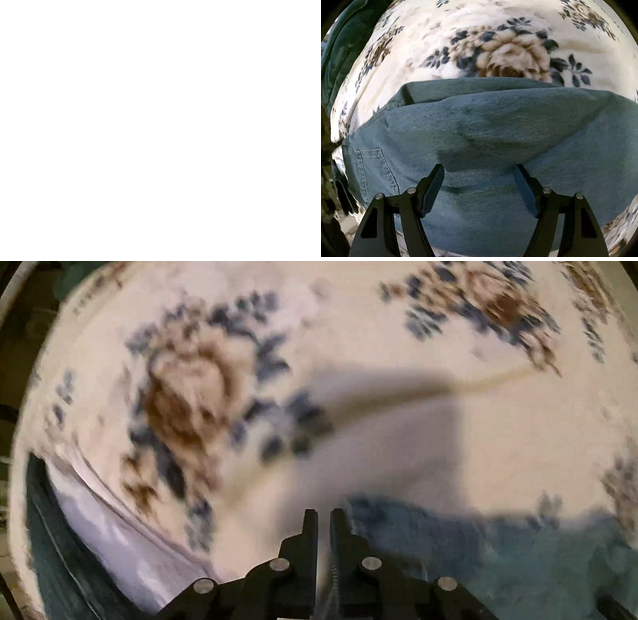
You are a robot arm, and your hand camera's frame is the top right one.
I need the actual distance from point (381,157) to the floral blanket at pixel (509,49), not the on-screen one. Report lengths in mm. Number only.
244

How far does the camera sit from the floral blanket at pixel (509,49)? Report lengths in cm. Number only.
12.4

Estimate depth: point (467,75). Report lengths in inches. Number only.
5.3

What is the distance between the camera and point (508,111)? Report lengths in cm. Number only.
10.2

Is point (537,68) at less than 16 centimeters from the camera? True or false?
True.

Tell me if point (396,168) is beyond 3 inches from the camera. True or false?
True.

